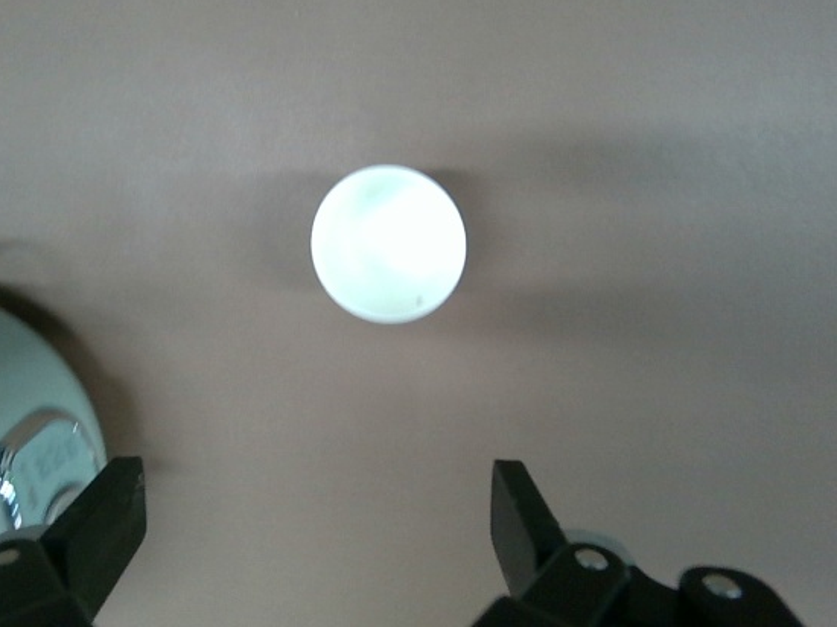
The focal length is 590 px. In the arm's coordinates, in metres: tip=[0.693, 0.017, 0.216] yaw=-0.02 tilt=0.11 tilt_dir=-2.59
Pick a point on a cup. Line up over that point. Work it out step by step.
Cup: at (388, 241)
Where the gripper would land: (370, 312)
Gap right in the image ~ 0.013 m
Gap up in the image ~ 0.050 m
Image right, in the arm's axes = (cos(yaw), sin(yaw)) = (cos(-0.02), sin(-0.02)) = (1.000, -0.020)
Image up, in the arm's axes = (-sin(yaw), cos(yaw)) = (0.020, 1.000)
Move = gap right * image right + gap up * image up = 0.013 * (1.000, -0.020) + 0.050 * (0.020, 1.000) = (0.014, 0.050) m
Goal = tip + move = (0.693, 0.017) + (0.014, 0.050) = (0.707, 0.067) m
Distance to move = sqrt(0.014**2 + 0.050**2) = 0.052 m
Lined up to begin with (within 0.02 m)? 0.052 >= 0.02, so no
